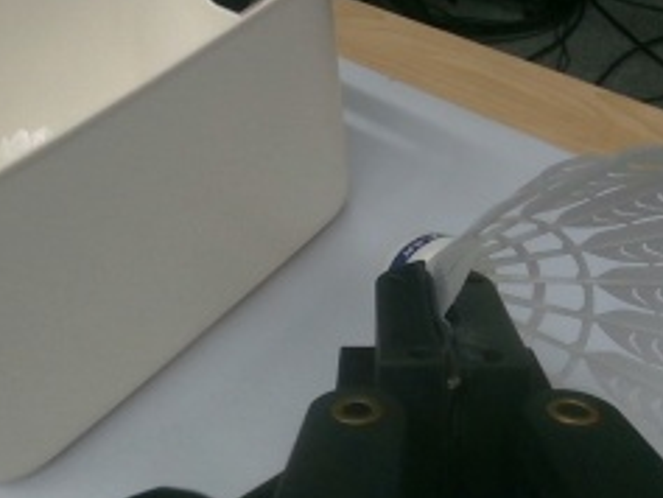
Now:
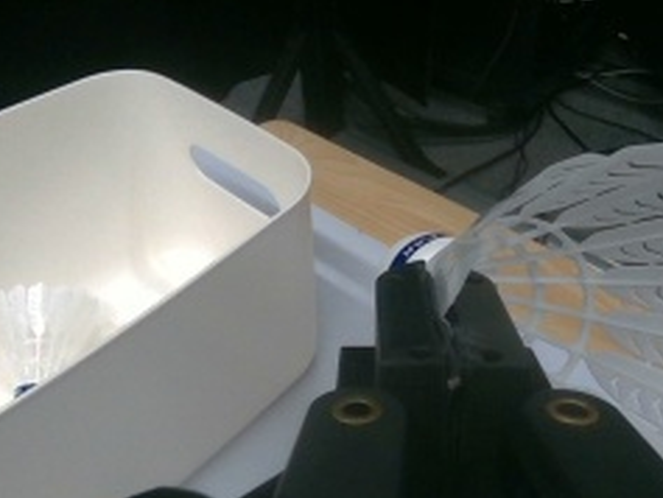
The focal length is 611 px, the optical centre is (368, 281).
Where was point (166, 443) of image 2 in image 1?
[184, 271]
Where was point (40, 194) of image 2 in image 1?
[35, 30]
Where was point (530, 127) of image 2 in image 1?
[571, 20]
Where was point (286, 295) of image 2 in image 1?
[308, 103]
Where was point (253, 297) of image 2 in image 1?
[269, 97]
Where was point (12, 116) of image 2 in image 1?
out of view
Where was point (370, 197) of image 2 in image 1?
[401, 50]
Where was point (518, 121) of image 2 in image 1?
[559, 14]
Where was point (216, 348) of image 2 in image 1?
[231, 156]
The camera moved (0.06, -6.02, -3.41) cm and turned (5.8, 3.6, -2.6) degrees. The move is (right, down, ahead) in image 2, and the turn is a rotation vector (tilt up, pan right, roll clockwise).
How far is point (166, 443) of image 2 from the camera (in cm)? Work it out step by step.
Match in image 1: (184, 271)
Lens distortion: small
Corrected for the turn = (184, 271) rotated by (-5.8, -3.6, 2.6) degrees = (140, 324)
Shift in y = 324 - 443 = -119 px
Pixels from centre = 324 - 281 = 43 px
Depth = (focal length * move down - pixels from centre * move ahead) / shift = (611 * (-6.02) - 43 * (-3.41)) / (-119) = (-3678.22 - (-146.63)) / (-119) = -3531.59 / (-119) = 29.7 cm
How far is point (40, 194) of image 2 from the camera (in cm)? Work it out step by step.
Match in image 1: (35, 30)
Lens distortion: small
Corrected for the turn = (35, 30) rotated by (-5.8, -3.6, 2.6) degrees = (8, 77)
Shift in y = 77 - 194 = -117 px
Pixels from centre = 77 - 281 = -204 px
Depth = (focal length * move down - pixels from centre * move ahead) / shift = (611 * (-6.02) - (-204) * (-3.41)) / (-117) = (-3678.22 - 695.64) / (-117) = -4373.86 / (-117) = 37.4 cm
